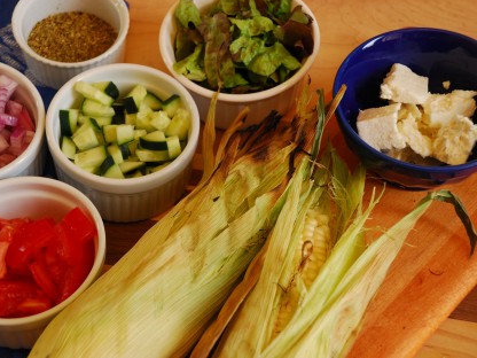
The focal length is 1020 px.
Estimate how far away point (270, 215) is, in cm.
53.8
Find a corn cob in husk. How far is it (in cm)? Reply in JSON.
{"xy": [186, 253], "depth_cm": 52.2}
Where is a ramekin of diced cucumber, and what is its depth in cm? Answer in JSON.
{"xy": [123, 130], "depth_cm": 59.4}
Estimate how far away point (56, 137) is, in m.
0.593
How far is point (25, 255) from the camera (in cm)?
54.8
